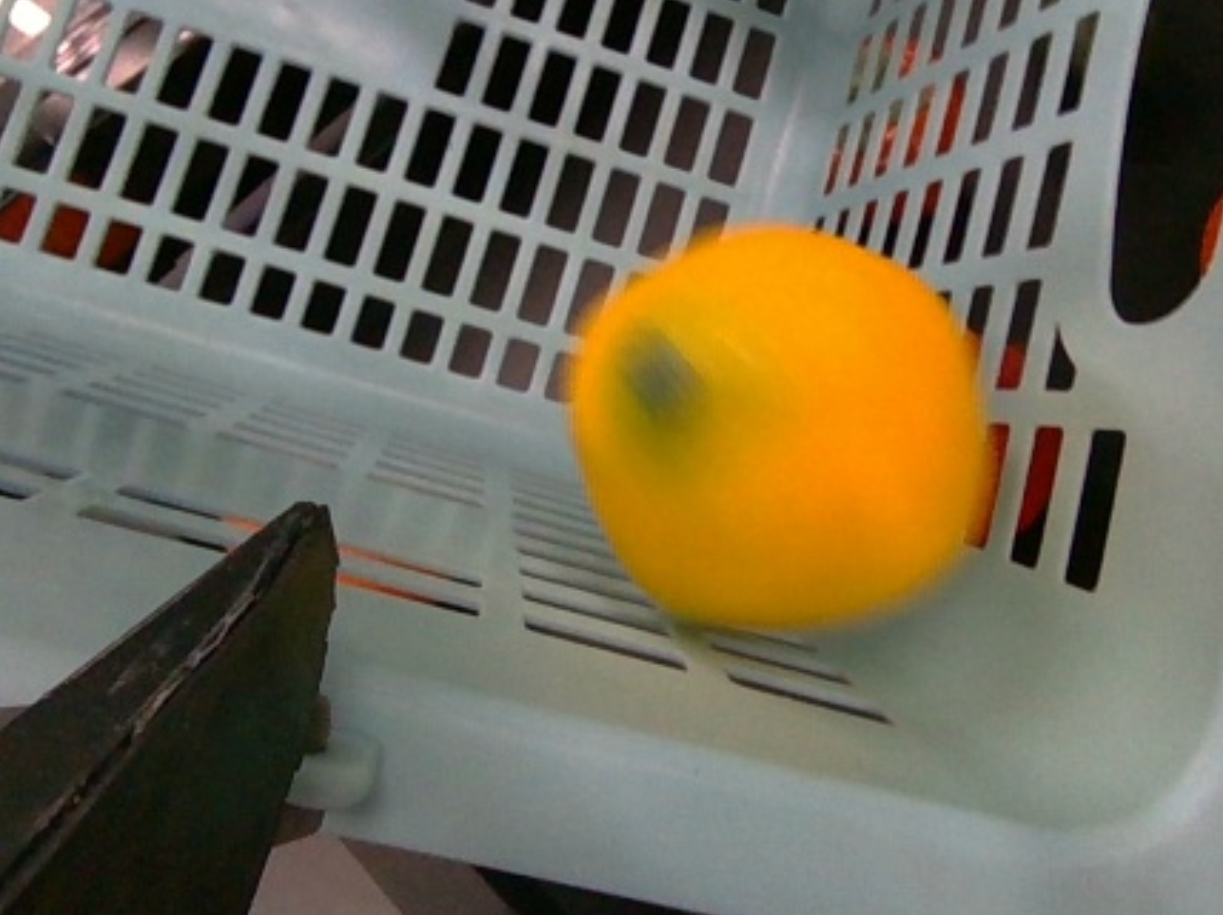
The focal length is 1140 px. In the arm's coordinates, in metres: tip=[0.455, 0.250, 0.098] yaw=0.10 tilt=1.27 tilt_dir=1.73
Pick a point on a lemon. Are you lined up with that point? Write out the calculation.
Lemon: pixel (779, 426)
Where the gripper would land if it went straight down: (835, 757)
Offset right in the picture ≈ -0.007 m
Offset up in the picture ≈ 0.062 m
Picture right, in the arm's axes = (cos(yaw), sin(yaw)) = (cos(0.10), sin(0.10)) = (0.995, 0.100)
Picture up, in the arm's axes = (-sin(yaw), cos(yaw)) = (-0.100, 0.995)
Move = offset right * picture right + offset up * picture up = -0.007 * (0.995, 0.100) + 0.062 * (-0.100, 0.995) = (-0.013, 0.061) m
Target = tip + move = (0.455, 0.250) + (-0.013, 0.061) = (0.442, 0.311) m
Length of the move = sqrt((-0.013)^2 + 0.061^2) = 0.062 m
Lined up (within 0.02 m)? 0.062 >= 0.02, so no
